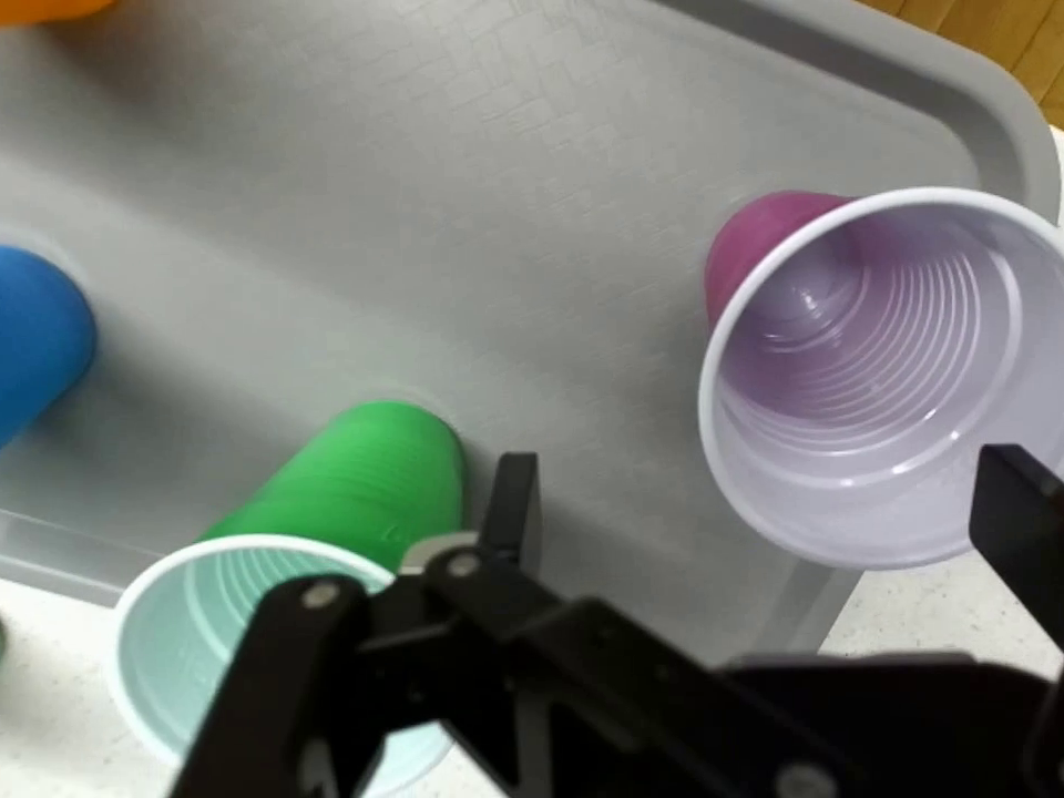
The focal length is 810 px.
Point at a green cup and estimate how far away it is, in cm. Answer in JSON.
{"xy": [362, 497], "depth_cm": 22.9}
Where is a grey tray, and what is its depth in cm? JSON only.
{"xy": [378, 197], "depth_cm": 28.1}
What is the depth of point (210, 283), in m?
0.291
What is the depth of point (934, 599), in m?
0.354
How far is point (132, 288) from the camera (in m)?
0.292
